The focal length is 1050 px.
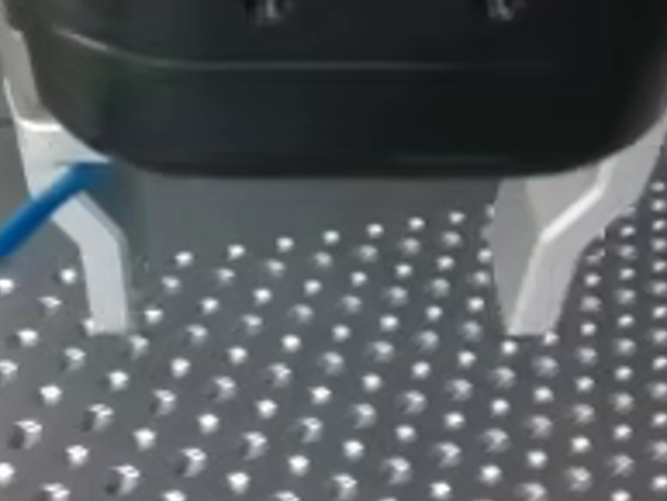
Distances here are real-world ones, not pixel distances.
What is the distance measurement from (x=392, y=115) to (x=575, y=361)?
299 mm

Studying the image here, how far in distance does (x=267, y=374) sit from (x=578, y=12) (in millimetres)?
245

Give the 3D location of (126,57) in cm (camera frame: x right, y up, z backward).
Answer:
(-1.7, 1.5, -8.3)

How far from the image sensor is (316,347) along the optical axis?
329mm

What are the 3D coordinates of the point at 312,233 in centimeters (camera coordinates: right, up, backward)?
(-0.7, 0.6, -36.7)

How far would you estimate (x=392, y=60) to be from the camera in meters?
0.08

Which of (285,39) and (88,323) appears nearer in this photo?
(285,39)

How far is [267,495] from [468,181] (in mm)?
183

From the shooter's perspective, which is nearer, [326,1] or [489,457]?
[326,1]

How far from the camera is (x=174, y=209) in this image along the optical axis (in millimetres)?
348

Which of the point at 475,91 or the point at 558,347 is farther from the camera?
the point at 558,347

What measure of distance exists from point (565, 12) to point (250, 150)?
0.03m

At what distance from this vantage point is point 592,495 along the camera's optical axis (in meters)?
0.33

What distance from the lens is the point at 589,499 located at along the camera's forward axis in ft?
1.08

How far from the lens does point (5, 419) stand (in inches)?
10.55

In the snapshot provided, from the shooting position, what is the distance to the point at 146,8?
7.8 cm

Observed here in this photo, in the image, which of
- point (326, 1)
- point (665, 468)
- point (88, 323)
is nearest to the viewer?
point (326, 1)

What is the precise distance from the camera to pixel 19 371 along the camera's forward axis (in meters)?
0.28

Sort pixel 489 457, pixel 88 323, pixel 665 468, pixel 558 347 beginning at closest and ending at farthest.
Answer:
pixel 88 323, pixel 489 457, pixel 665 468, pixel 558 347

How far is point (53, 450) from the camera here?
0.878 feet

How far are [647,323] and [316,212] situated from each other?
13.3 cm

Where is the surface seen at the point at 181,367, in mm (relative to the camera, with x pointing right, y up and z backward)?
(-45, -35, -305)

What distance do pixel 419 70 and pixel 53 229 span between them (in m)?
0.25
